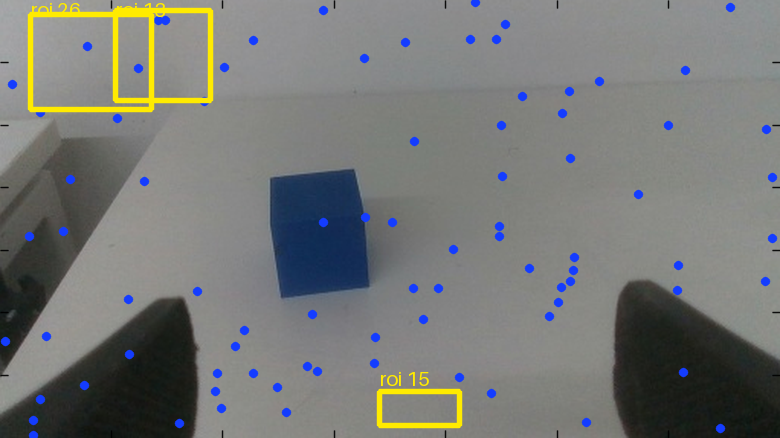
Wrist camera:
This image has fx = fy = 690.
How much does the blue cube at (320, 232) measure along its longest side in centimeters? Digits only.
7
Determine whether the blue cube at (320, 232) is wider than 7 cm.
No.
